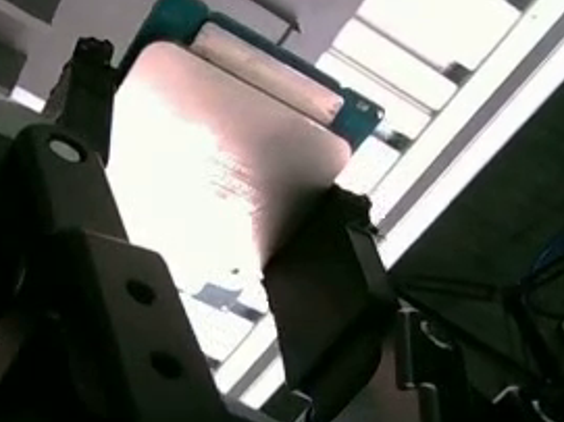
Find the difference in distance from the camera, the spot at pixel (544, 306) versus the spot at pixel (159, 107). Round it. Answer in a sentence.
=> In this image, the spot at pixel (544, 306) is behind the spot at pixel (159, 107) by roughly 131 cm.
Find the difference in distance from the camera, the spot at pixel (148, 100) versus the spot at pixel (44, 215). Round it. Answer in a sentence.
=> In this image, the spot at pixel (148, 100) is behind the spot at pixel (44, 215) by roughly 4 cm.
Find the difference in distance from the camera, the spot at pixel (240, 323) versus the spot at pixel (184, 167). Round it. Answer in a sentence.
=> In this image, the spot at pixel (240, 323) is behind the spot at pixel (184, 167) by roughly 30 cm.
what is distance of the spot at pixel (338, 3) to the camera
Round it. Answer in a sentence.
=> Looking through the camera, the spot at pixel (338, 3) is about 35 cm away.
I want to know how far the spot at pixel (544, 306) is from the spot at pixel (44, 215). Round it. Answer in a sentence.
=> The 3D distance between the spot at pixel (544, 306) and the spot at pixel (44, 215) comes to 144 cm.
